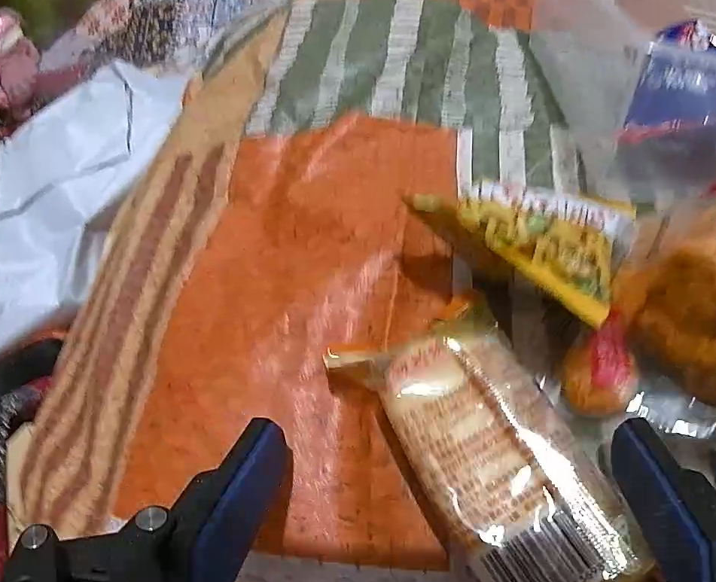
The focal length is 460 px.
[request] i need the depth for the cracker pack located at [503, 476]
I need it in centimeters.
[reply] Close to 9.2 cm.
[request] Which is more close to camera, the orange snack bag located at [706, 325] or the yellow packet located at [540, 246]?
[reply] It looks like the orange snack bag is nearer.
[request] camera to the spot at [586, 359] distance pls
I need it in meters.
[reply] Somewhere near 0.111 m.
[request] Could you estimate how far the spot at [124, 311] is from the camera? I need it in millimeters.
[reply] About 193 mm from the camera.
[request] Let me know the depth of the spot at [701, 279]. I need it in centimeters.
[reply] 8.8 cm.
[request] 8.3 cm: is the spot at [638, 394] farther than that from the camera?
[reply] yes
